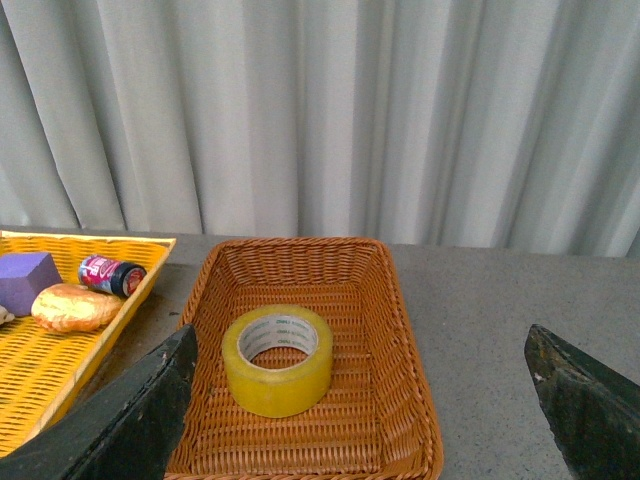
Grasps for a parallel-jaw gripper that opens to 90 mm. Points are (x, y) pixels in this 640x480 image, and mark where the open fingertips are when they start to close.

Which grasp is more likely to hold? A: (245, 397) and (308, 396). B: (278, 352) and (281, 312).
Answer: B

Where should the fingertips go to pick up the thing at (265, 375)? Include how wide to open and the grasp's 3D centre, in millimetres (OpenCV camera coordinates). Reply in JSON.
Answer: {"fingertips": [[213, 366], [255, 362]], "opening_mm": 42, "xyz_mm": [-88, 123, 408]}

